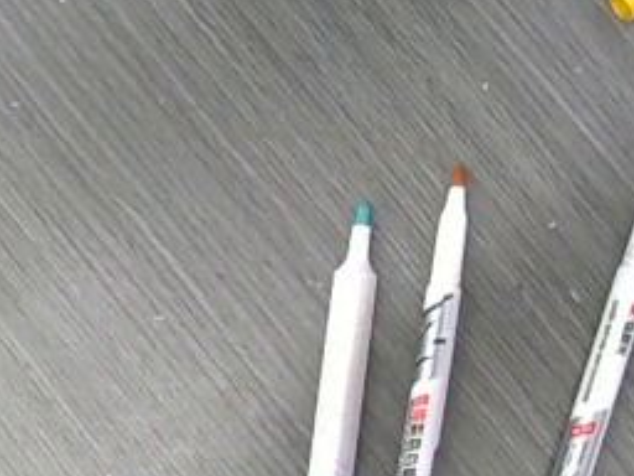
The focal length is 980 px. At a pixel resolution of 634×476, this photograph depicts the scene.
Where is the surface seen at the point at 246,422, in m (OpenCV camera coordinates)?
(-0.021, 0.056, 0.289)

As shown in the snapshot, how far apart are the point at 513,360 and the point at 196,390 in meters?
0.095

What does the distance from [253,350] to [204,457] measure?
36 millimetres

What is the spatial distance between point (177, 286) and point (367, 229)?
6.0 cm

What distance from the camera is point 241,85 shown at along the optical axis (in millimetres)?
303

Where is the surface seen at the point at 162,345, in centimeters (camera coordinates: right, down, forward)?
(-4.7, 3.3, 29.2)

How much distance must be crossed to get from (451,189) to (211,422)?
9.9cm

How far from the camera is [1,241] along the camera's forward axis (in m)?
0.297

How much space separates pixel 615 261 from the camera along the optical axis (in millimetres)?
295

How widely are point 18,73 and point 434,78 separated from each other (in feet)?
0.416

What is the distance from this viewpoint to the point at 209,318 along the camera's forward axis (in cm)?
29.3

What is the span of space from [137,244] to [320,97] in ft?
0.231

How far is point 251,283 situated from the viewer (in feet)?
0.967

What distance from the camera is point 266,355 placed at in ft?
0.957

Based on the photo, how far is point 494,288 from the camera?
0.964ft

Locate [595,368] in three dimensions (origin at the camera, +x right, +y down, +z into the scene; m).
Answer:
(0.079, 0.038, 0.282)

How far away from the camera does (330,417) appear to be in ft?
0.921

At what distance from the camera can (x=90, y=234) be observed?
0.297 metres
